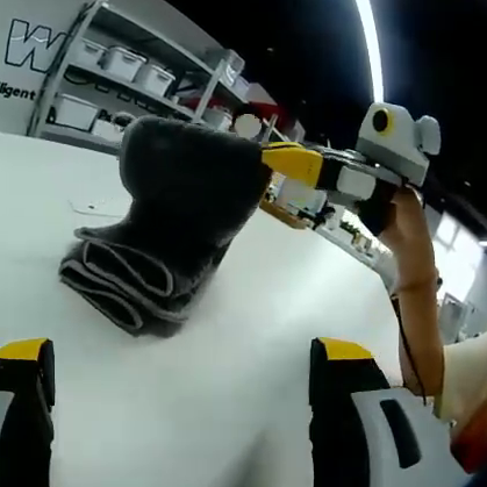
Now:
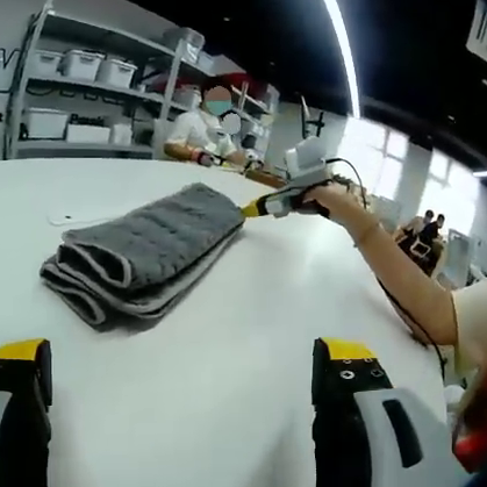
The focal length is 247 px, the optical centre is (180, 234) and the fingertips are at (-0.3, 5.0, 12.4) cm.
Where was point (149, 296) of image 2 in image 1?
[181, 305]
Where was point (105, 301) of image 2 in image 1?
[143, 307]
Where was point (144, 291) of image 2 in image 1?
[179, 299]
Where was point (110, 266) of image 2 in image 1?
[149, 273]
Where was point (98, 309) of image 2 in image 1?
[136, 315]
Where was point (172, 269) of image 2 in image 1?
[196, 281]
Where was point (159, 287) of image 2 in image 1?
[189, 297]
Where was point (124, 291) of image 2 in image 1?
[165, 299]
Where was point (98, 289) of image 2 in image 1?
[136, 295]
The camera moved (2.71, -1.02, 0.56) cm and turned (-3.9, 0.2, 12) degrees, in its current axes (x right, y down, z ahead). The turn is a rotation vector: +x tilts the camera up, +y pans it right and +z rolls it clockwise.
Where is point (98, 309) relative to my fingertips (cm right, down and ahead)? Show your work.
In image 1: (136, 315)
Lens distortion: too large to triangulate
Depth by eye ≈ 17.6 cm
Right of the camera ≈ -6.3 cm
Down from the camera ≈ 5.8 cm
Offset = (right, down, depth) − fingertips = (-6.3, 5.8, 17.6) − (-0.3, 5.0, 12.4) = (-6.0, 0.8, 5.2) cm
Would closing now pinch that exact spot? no
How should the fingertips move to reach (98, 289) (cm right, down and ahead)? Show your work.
In image 1: (136, 295)
Lens distortion: too large to triangulate
Depth by eye ≈ 18.2 cm
Right of the camera ≈ -6.4 cm
Down from the camera ≈ 4.3 cm
Offset = (right, down, depth) − fingertips = (-6.4, 4.3, 18.2) − (-0.3, 5.0, 12.4) = (-6.1, -0.7, 5.8) cm
Would closing now pinch that exact spot? no
